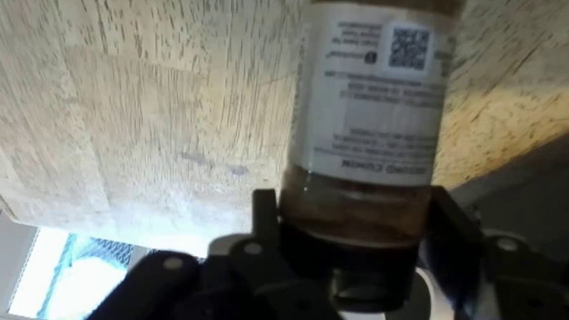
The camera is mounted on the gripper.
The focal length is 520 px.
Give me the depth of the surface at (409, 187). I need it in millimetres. Roughly 139 millimetres
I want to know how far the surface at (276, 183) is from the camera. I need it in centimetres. Roughly 33.8 centimetres
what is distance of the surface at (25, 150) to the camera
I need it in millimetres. Roughly 341 millimetres
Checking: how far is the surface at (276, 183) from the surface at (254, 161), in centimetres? Roughly 3.1 centimetres
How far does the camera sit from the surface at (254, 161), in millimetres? Roughly 314 millimetres
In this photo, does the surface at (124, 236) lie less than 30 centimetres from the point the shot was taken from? No
